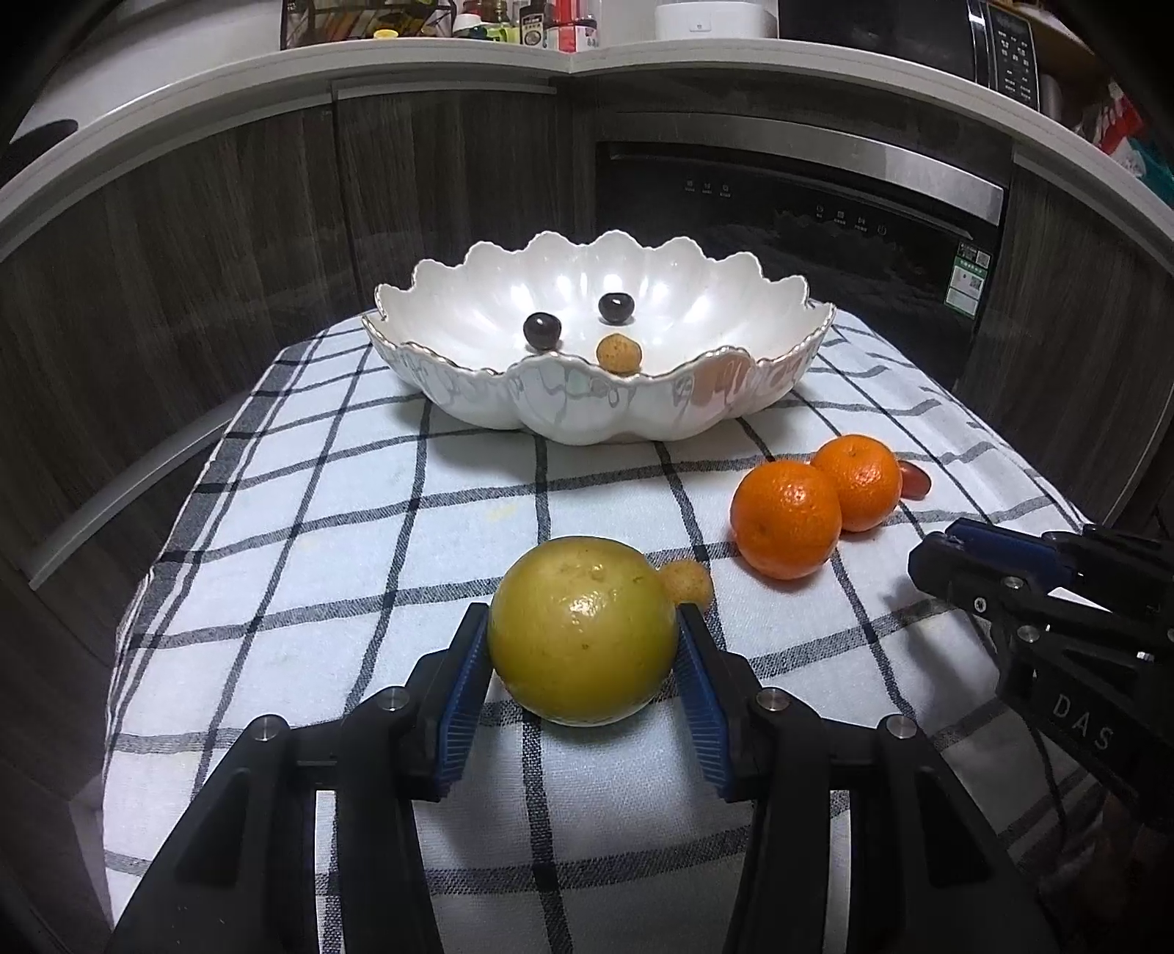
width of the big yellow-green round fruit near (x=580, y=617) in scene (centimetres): 4.3
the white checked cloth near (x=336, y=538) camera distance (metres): 0.182
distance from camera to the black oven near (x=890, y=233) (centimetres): 37.4
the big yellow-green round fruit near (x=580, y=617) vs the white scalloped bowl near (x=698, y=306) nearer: big yellow-green round fruit
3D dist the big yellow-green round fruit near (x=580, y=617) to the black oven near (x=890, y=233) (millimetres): 576
